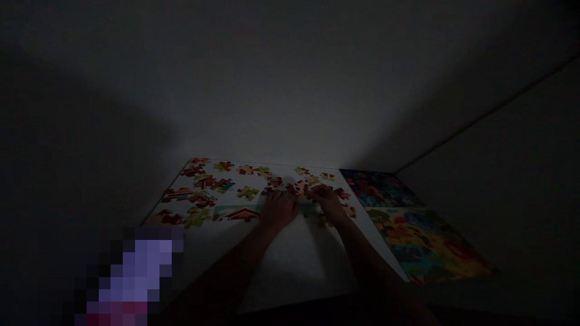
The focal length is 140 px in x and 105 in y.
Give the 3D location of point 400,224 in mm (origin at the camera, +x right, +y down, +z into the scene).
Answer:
(361, 260, 450)

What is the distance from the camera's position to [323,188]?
0.388 metres

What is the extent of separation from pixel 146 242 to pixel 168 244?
0.042 metres

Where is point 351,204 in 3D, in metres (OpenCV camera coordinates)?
(0.212, 0.184, 0.471)

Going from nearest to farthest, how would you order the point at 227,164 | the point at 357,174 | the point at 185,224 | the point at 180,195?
the point at 185,224, the point at 180,195, the point at 227,164, the point at 357,174

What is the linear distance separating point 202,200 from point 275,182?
0.709 feet

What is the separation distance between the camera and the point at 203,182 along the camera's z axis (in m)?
0.415

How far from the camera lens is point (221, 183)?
0.426 metres

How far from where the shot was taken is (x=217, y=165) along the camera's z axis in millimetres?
487

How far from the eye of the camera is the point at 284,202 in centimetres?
38.2

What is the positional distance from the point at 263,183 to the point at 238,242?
0.713 ft

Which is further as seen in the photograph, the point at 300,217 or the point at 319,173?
the point at 319,173

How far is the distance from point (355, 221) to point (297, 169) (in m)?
0.293

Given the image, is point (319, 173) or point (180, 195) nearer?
point (180, 195)

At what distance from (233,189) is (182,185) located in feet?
0.452

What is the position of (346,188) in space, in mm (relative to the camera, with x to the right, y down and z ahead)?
(224, 126, 536)

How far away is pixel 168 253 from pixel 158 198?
6.32 inches

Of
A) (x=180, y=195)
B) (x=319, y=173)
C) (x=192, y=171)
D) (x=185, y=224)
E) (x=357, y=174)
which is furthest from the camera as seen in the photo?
(x=357, y=174)

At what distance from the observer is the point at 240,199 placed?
39.2 centimetres

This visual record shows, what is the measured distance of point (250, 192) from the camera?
421mm

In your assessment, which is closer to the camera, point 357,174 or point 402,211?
point 402,211

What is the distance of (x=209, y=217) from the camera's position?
33.5 centimetres

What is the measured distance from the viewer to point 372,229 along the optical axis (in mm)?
409
